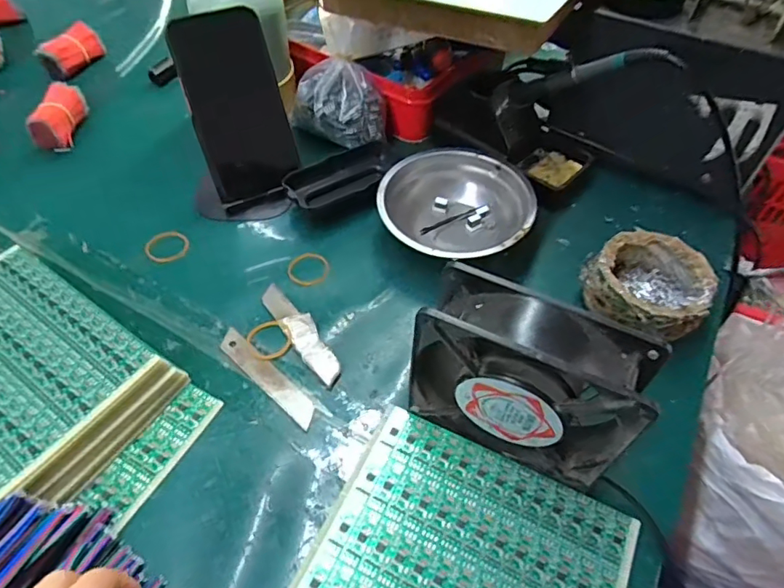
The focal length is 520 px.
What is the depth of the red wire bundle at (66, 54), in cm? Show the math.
Edges: (45, 68), (98, 34)
Physical size: about 7.1 cm
Size in pixels = sqrt((98 - 45)^2 + (68 - 34)^2) = 63 px
Distance = focal length * physical size / size in pixels = 520 * 7.1 / 63 = 58.6 cm
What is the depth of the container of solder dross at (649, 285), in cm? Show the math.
Edges: (588, 260), (712, 306)
Physical size: about 10.1 cm
Size in pixels = sqrt((712 - 588)^2 + (306 - 260)^2) = 132 px
Distance = focal length * physical size / size in pixels = 520 * 10.1 / 132 = 39.8 cm
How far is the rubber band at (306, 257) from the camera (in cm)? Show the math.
Edges: (286, 269), (329, 269)
Physical size: about 3.5 cm
Size in pixels = 329 - 286 = 43 px
Distance = focal length * physical size / size in pixels = 520 * 3.5 / 43 = 42.3 cm
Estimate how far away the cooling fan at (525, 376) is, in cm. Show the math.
Edges: (414, 323), (655, 420)
Physical size: about 14.9 cm
Size in pixels = sqrt((655 - 414)^2 + (420 - 323)^2) = 260 px
Distance = focal length * physical size / size in pixels = 520 * 14.9 / 260 = 29.8 cm
